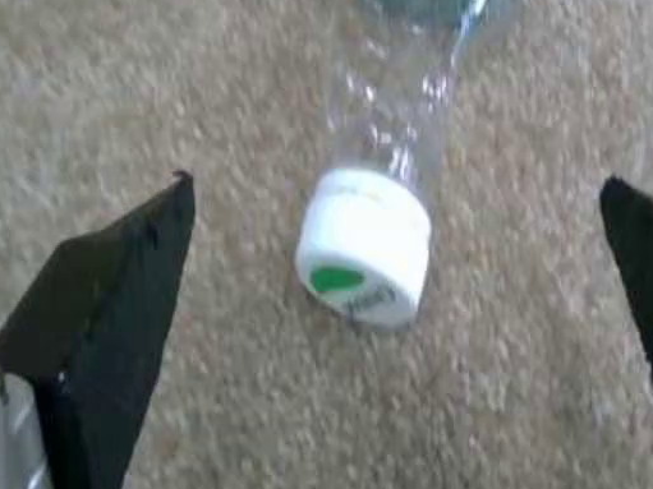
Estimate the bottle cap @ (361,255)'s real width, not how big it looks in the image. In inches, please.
1.2in
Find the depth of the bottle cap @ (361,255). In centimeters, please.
14.1cm
